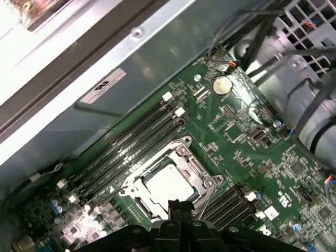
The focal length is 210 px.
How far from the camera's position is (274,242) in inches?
3.65

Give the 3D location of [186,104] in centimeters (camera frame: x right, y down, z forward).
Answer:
(2.1, -2.7, 23.2)

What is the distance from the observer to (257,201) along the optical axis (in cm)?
21.2

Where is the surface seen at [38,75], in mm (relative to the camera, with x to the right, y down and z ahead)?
(-53, -22, 84)

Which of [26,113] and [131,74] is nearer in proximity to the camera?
[26,113]

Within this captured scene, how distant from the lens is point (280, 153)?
228 millimetres

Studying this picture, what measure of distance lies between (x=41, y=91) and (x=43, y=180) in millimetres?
176

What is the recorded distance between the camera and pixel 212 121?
0.757ft

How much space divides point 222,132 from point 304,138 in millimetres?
99

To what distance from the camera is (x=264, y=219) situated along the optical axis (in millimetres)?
230

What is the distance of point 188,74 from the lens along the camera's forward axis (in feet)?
0.758

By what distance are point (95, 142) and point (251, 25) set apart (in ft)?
0.744

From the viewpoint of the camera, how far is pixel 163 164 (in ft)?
0.756

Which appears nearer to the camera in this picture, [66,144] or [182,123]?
[66,144]

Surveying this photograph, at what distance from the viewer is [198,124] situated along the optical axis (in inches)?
9.10

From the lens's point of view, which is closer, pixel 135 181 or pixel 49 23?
pixel 135 181

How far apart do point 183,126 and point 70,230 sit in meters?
0.179
